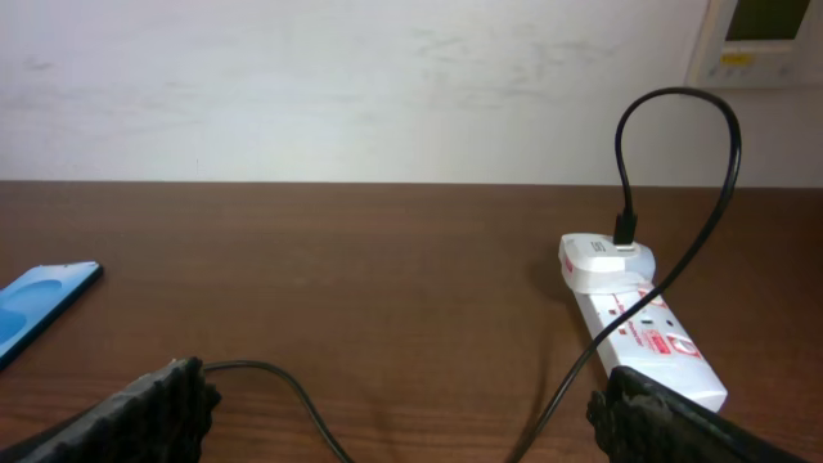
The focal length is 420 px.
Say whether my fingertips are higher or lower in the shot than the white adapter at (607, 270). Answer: Lower.
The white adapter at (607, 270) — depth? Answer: ~34.0 centimetres.
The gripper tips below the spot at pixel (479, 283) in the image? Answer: Yes.
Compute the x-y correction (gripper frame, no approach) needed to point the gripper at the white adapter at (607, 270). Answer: Right: 16.2 centimetres / down: 10.0 centimetres.
